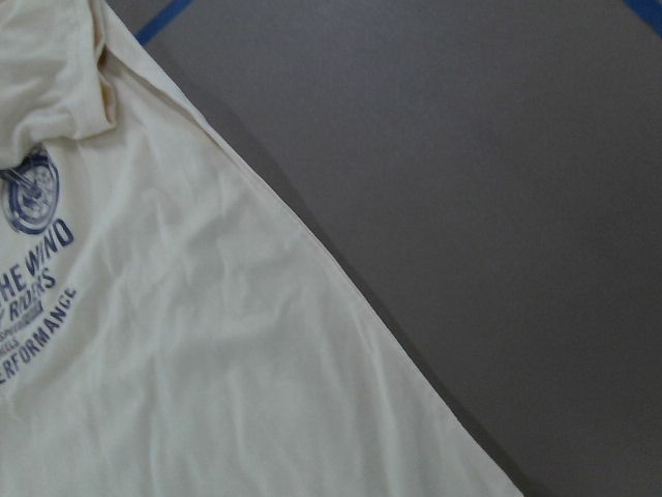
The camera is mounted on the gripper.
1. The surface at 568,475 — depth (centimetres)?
20.0 cm
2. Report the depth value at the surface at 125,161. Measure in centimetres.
26.9 cm
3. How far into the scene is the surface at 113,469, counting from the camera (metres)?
0.252 m
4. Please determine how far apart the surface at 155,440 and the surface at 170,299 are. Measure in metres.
0.073 m
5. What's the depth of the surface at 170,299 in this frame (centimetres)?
25.5 cm
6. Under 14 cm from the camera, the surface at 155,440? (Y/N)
N
